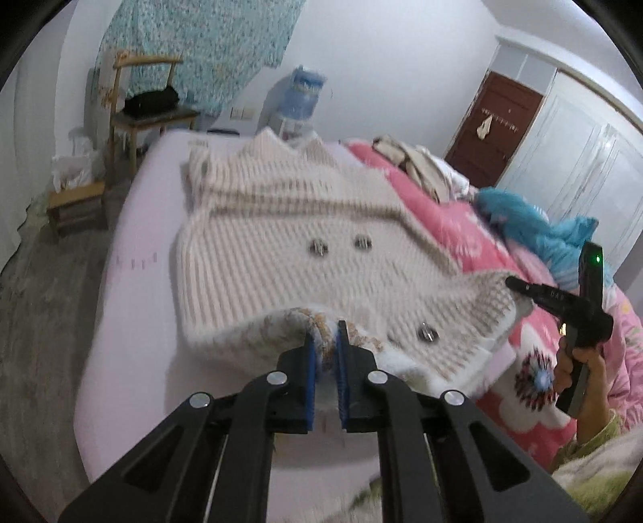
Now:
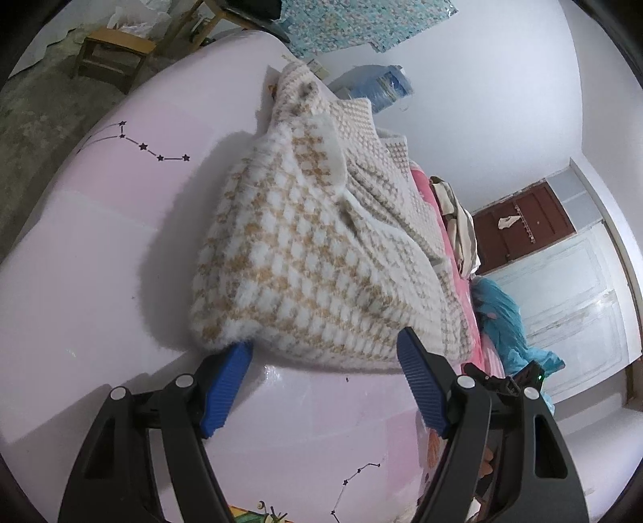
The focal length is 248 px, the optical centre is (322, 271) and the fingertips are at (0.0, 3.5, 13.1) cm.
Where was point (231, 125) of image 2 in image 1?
[174, 222]
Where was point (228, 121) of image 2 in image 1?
[171, 220]
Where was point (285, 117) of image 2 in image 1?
[197, 198]
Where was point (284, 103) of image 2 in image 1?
[195, 186]
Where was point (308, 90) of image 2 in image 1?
[206, 167]
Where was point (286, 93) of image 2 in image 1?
[194, 178]
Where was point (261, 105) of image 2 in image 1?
[184, 196]
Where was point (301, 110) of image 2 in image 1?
[204, 188]
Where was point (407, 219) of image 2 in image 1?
[339, 198]
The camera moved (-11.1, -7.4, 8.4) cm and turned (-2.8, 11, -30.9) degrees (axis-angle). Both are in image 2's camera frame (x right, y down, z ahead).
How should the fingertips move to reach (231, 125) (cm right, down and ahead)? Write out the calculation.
Same point in image 1: (174, 222)
Lens distortion: too large to triangulate
Estimated depth ~ 14.9 cm
Right of the camera ~ -6.6 cm
Down from the camera ~ -10.6 cm
From the fingertips = (right, down, depth) - fingertips = (-6.6, -10.6, 14.9) - (0.0, 3.5, 13.1) = (-6.6, -14.1, 1.8) cm
Between the fingers? no
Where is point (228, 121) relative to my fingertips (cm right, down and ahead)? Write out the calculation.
Same point in image 1: (171, 220)
Lens distortion: too large to triangulate
Estimated depth ~ 14.8 cm
Right of the camera ~ -6.9 cm
Down from the camera ~ -11.0 cm
From the fingertips = (right, down, depth) - fingertips = (-6.9, -11.0, 14.8) - (0.0, 3.5, 13.1) = (-6.9, -14.5, 1.7) cm
Between the fingers? no
